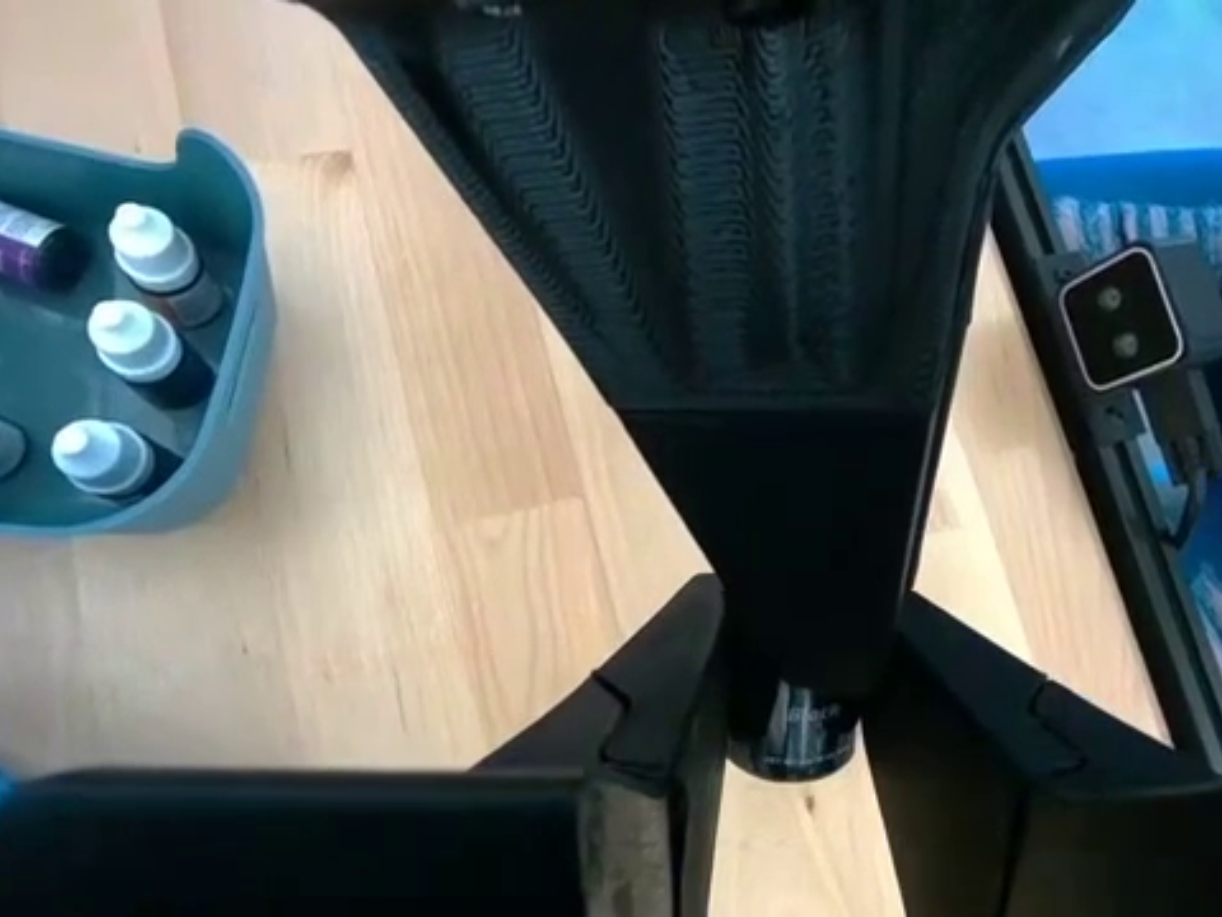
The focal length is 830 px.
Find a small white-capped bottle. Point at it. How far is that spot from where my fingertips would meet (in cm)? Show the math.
Where the fingertips would meet: pixel (789, 611), depth ≈ 11.0 cm
Small white-capped bottle: pixel (159, 258), depth ≈ 20.9 cm
Ahead = object depth − fingertip depth = 20.9 − 11.0 = 9.9 cm
Right of the fingertips ≈ -15.2 cm
Down from the fingertips ≈ -7.2 cm
Straight-line distance = √(ahead² + right² + down²) = √(9.9² + (-15.2)² + (-7.2)²) = 19.5 cm
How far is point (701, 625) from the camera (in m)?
0.087
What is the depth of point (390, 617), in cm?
24.5
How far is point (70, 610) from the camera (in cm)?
22.4
